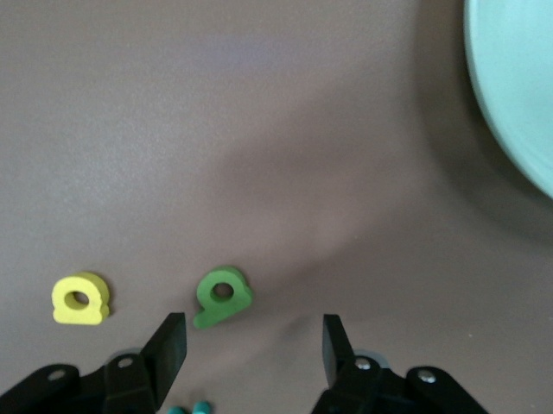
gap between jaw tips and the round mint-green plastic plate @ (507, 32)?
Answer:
The round mint-green plastic plate @ (507, 32) is 179mm away.
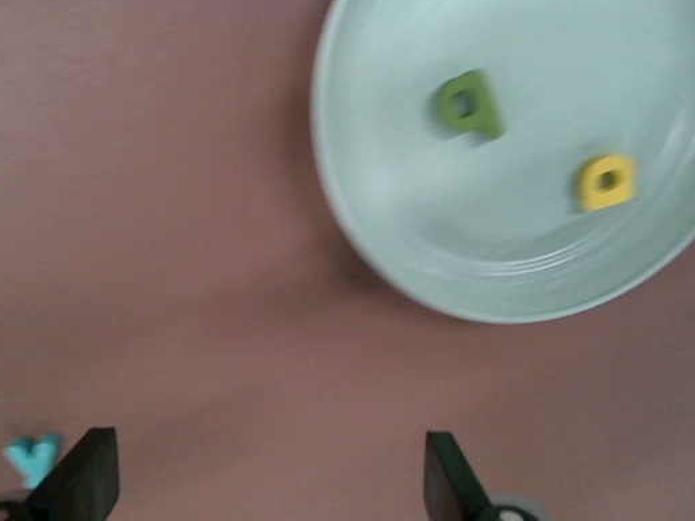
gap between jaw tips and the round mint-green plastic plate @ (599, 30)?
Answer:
The round mint-green plastic plate @ (599, 30) is 221mm away.
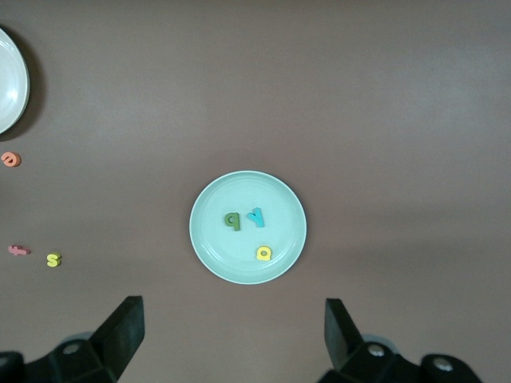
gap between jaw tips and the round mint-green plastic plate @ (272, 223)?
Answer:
The round mint-green plastic plate @ (272, 223) is 381mm away.
